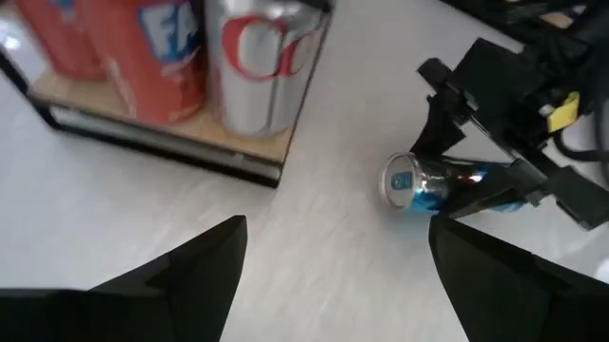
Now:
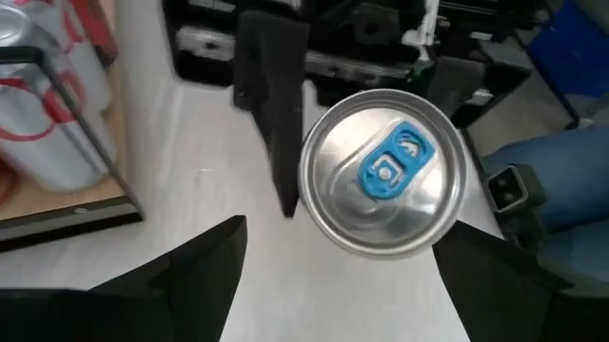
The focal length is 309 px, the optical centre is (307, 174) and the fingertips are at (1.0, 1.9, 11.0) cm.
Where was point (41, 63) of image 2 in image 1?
[323, 14]
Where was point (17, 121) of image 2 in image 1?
[251, 56]
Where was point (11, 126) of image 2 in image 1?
[243, 59]
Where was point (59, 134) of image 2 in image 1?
[269, 82]
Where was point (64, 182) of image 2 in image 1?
[239, 124]
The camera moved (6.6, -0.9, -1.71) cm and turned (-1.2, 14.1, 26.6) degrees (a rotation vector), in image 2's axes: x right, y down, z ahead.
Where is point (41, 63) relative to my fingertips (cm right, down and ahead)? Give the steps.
In image 1: (323, 14)
Lens distortion: small
With the camera's turn undone = (323, 14) rotated by (1.2, -14.1, -26.6) degrees = (168, 26)
Disparity in x = 168 - 41 = 127 px
Pixels from centre = 168 - 307 = -139 px
Depth = (focal length * move right - pixels from centre * move ahead) / disparity = (309 * 6.6 - (-139) * (-1.71)) / 127 = (2039.4 - 237.69) / 127 = 1801.71 / 127 = 14.2 cm
Right of the camera ≈ -12.4 cm
Down from the camera ≈ -5.2 cm
From the fingertips = (right, down, depth) - fingertips = (-12.4, -5.2, 14.2) - (1.0, 1.9, 11.0) = (-13.4, -7.1, 3.2) cm
Is that point where the fingertips would close? no
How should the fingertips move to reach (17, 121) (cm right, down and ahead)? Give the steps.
In image 1: (251, 56)
Lens distortion: small
With the camera's turn undone = (251, 56) rotated by (1.2, -14.1, -26.6) degrees = (113, 97)
Disparity in x = 113 - 17 = 96 px
Pixels from centre = 113 - 307 = -194 px
Depth = (focal length * move right - pixels from centre * move ahead) / disparity = (309 * 6.6 - (-194) * (-1.71)) / 96 = (2039.4 - 331.74) / 96 = 1707.66 / 96 = 17.8 cm
Right of the camera ≈ -16.9 cm
Down from the camera ≈ -3.1 cm
From the fingertips = (right, down, depth) - fingertips = (-16.9, -3.1, 17.8) - (1.0, 1.9, 11.0) = (-17.9, -5.0, 6.8) cm
Is that point where the fingertips would close? no
